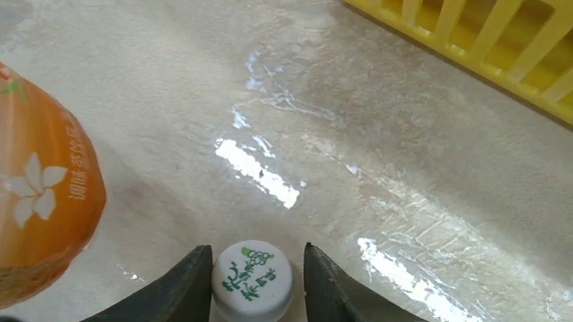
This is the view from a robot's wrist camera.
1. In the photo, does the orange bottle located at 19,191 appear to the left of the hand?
Yes.
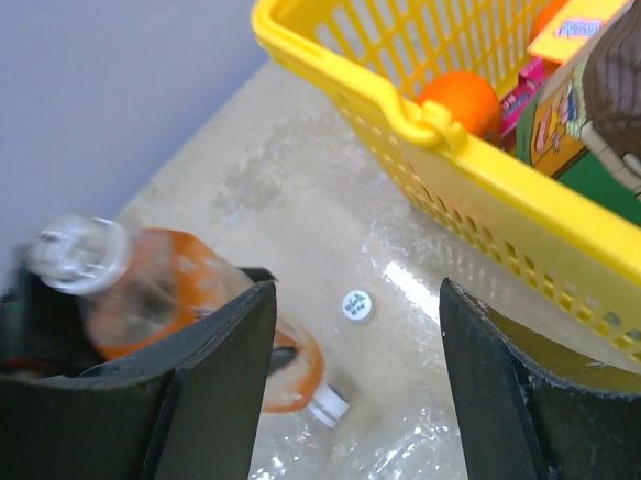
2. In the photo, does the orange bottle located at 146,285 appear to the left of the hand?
Yes.
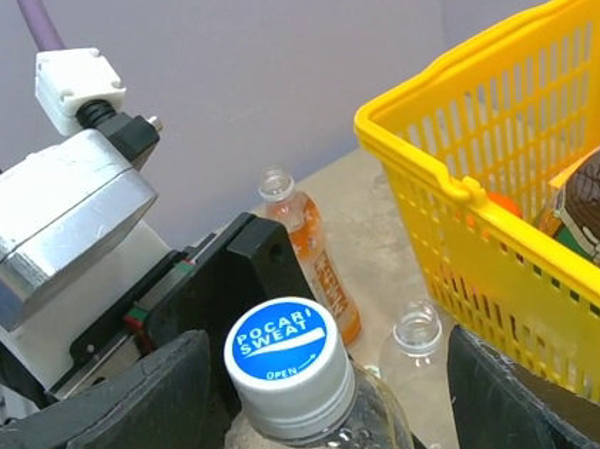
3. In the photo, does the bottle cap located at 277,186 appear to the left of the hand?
Yes.
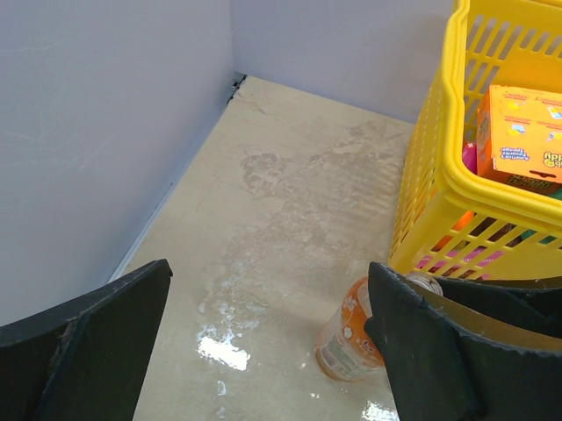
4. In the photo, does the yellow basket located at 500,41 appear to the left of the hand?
No.
